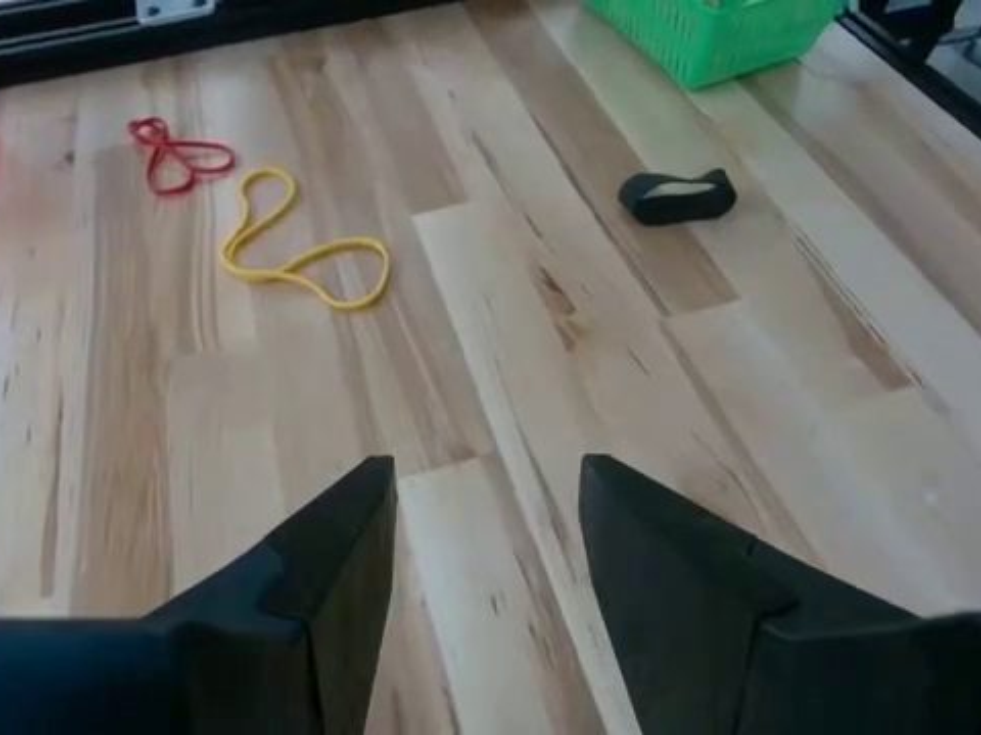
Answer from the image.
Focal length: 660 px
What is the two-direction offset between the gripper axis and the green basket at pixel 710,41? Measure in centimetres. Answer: 14 centimetres right and 10 centimetres up
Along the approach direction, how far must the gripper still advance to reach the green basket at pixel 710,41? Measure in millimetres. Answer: 308 millimetres
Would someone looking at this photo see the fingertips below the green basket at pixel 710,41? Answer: yes
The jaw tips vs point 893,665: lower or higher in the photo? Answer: higher
